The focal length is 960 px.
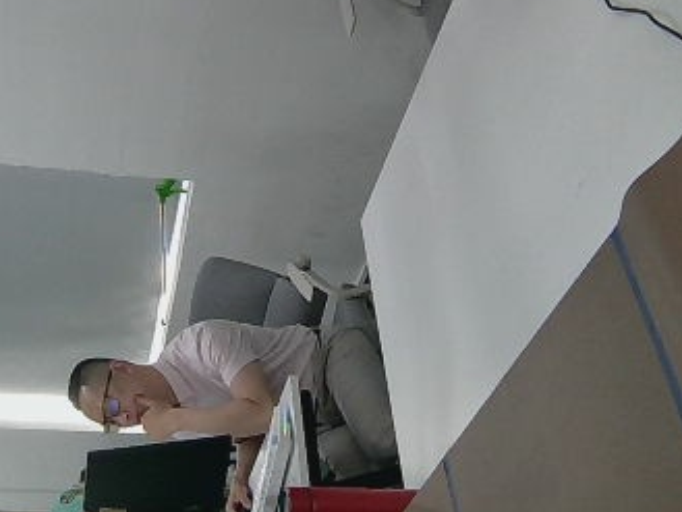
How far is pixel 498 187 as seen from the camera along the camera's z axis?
1.244 meters

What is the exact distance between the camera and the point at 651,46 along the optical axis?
3.078 ft

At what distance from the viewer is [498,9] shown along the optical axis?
1.283m

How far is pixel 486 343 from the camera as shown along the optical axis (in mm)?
1245

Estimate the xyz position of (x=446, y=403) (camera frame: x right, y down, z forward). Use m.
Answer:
(0.147, 0.206, 1.355)

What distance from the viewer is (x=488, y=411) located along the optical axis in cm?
98.5

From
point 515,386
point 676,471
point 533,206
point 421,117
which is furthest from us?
point 421,117

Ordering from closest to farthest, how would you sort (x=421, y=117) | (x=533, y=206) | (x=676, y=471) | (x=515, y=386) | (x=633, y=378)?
1. (x=676, y=471)
2. (x=633, y=378)
3. (x=515, y=386)
4. (x=533, y=206)
5. (x=421, y=117)

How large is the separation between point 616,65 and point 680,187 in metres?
0.328

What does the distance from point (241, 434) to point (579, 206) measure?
160.2cm

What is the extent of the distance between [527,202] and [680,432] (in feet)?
1.690

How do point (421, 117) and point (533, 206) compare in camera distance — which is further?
point (421, 117)

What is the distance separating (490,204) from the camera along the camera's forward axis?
126.1cm

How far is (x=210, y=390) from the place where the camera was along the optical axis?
8.471ft

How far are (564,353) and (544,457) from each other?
99 mm

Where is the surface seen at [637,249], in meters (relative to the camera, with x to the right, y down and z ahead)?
(0.225, -0.005, 0.752)

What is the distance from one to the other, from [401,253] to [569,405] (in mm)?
766

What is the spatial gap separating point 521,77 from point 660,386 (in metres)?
0.581

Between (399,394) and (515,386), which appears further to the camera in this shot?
(399,394)

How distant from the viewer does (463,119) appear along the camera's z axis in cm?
137.3

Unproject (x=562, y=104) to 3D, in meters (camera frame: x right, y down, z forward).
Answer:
(0.247, -0.170, 1.099)

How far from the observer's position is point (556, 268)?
108.3 centimetres

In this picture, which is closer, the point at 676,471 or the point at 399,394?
the point at 676,471
